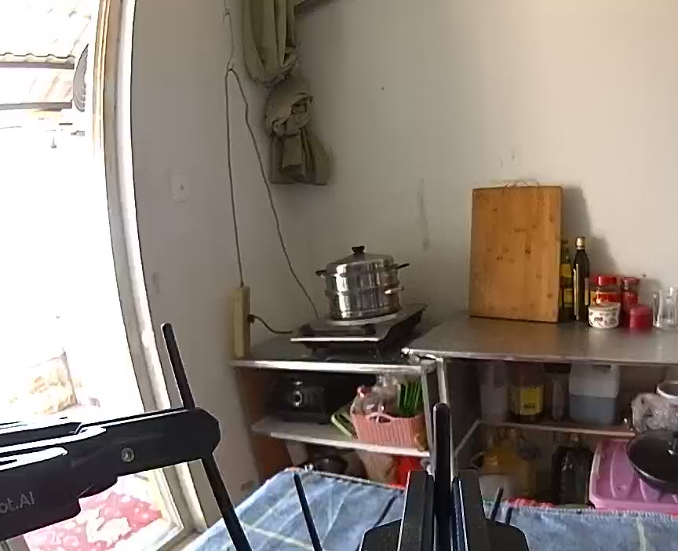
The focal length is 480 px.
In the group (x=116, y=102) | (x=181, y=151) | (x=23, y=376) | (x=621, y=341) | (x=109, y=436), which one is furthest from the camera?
(x=23, y=376)

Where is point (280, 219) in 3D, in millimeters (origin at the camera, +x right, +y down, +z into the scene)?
(-225, -216, 1832)

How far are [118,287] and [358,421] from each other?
83.9 cm

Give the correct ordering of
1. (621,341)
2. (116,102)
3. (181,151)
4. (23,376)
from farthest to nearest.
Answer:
(23,376) > (181,151) > (116,102) > (621,341)

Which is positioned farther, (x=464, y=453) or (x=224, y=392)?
(x=224, y=392)

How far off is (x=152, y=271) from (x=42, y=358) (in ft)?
9.63

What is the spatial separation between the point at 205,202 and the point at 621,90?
1.38 m

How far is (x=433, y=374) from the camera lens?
4.117 ft

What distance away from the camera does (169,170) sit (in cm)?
143.8

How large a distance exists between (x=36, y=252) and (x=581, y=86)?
3408mm

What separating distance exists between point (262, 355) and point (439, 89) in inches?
43.14

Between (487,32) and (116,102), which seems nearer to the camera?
(116,102)

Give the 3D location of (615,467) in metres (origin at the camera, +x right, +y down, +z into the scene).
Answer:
(0.788, 0.539, 1.143)

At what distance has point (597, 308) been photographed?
4.237 ft

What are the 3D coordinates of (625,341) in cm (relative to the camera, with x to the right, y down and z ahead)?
(76.5, 15.6, 112.6)

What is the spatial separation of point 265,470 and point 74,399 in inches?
114.43

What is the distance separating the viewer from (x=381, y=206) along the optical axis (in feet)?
5.85

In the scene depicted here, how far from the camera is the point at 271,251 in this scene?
5.845 feet

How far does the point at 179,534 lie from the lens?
1465 millimetres

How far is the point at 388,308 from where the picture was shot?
1500mm

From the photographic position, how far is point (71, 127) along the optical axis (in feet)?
9.08

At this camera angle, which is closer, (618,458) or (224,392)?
(618,458)

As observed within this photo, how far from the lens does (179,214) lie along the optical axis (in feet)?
4.81
